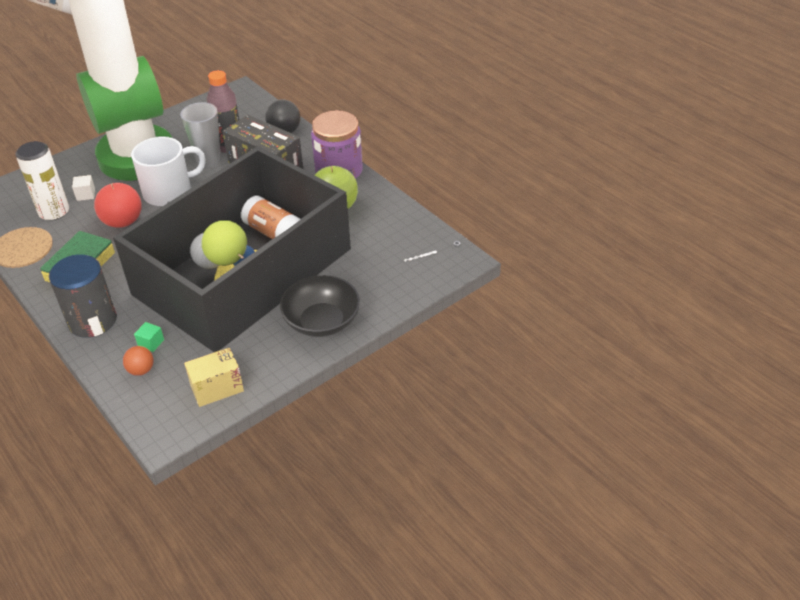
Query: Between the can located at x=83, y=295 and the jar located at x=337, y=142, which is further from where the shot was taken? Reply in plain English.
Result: The farther one is the jar.
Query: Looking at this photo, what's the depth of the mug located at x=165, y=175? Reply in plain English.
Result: Roughly 158cm from the viewpoint.
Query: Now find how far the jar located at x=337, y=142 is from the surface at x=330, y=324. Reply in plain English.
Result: 37cm
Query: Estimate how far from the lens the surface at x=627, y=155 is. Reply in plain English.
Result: I'd estimate 313cm.
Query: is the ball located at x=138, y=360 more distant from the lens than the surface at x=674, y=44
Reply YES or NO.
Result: NO
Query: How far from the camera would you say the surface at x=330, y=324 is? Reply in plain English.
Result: Maybe 140cm.
